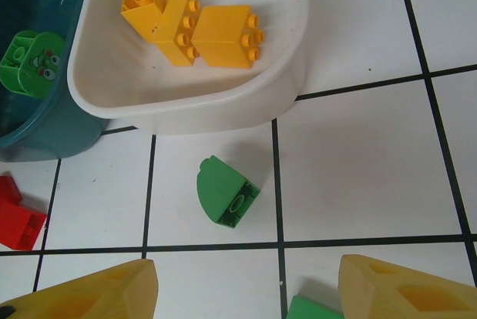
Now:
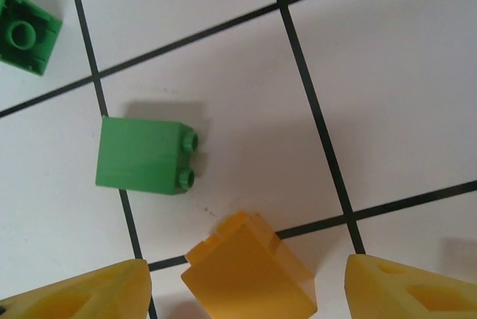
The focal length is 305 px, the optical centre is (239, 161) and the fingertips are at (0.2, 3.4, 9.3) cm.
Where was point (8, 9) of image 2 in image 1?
[240, 191]
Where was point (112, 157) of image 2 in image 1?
out of view
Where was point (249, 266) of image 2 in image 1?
out of view
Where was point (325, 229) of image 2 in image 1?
out of view
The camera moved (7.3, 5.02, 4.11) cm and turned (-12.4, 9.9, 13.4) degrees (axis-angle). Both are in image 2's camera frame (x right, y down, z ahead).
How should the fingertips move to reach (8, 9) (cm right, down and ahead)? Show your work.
In image 1: (240, 191)
Lens distortion: small
Without the rotation = (240, 191) rotated by (12.4, -9.9, -13.4) degrees = (186, 130)
Parallax in x = 186 − 8 = 178 px
Pixels from centre = 186 − 239 = -53 px
Depth = (focal length × move right − pixels from centre × move ahead) ÷ parallax = (305 × 7.3 − (-53) × 4.11) ÷ 178 = (2226.5 − (-217.83)) ÷ 178 = 2444.33 ÷ 178 = 13.7 cm
Right of the camera = (x − centre x) × depth ÷ focal length = (8 − 239) × 13.7 ÷ 305 = -10.4 cm
Down from the camera = (y − centre y) × depth ÷ focal length = (9 − 161) × 13.7 ÷ 305 = -6.8 cm
From the fingertips = (right, down, depth) − fingertips = (-10.4, -6.8, 13.7) − (0.2, 3.4, 9.3) = (-10.6, -10.2, 4.4) cm
Between the fingers? no
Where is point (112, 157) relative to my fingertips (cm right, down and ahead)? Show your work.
In image 1: out of view, so can't triangulate
Depth ≈ 13.5 cm
Right of the camera = (x − centre x) × depth ÷ focal length = (112 − 239) × 13.5 ÷ 305 = -5.6 cm
Down from the camera = (y − centre y) × depth ÷ focal length = (157 − 161) × 13.5 ÷ 305 = -0.2 cm
From the fingertips = (right, down, depth) − fingertips = (-5.6, -0.2, 13.5) − (0.2, 3.4, 9.3) = (-5.8, -3.6, 4.2) cm
Between the fingers? no
